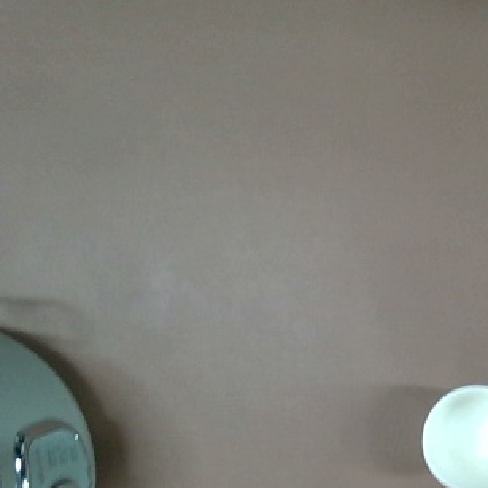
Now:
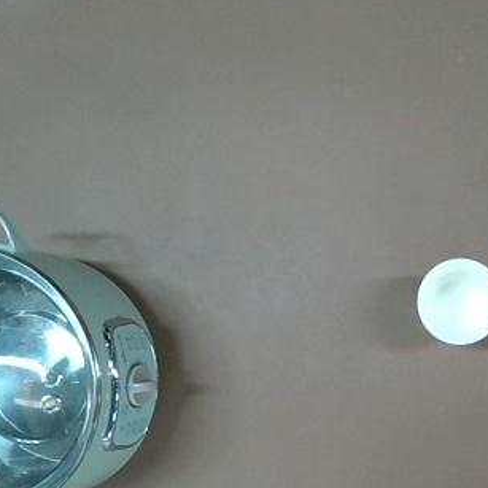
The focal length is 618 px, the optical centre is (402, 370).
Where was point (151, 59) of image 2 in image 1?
[122, 94]
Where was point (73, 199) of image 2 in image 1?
[13, 255]
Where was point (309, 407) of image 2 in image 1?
out of view
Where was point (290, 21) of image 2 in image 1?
[295, 63]
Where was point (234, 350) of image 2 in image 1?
[192, 456]
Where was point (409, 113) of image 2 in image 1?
[431, 187]
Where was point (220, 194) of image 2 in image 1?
[191, 265]
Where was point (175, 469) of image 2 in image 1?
out of view
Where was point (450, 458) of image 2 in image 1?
out of view
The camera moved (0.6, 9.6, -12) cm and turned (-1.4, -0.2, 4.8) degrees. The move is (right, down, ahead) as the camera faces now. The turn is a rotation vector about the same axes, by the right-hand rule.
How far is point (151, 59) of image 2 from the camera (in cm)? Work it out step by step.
Same point in image 1: (122, 94)
Lens distortion: small
With the camera's turn undone = (122, 94) rotated by (1.4, 0.2, -4.8) degrees = (99, 101)
Parallax in x = 99 − 151 = -52 px
Pixels from centre = 99 − 402 = -303 px
Depth = (focal length × move right − pixels from centre × move ahead) ÷ parallax = (618 × 0.6 − (-303) × (-12)) ÷ (-52) = (370.8 − 3636) ÷ (-52) = -3265.2 ÷ (-52) = 62.8 cm
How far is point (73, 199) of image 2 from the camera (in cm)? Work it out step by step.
Same point in image 1: (13, 255)
Lens distortion: too large to triangulate
Estimated depth ≈ 64.3 cm
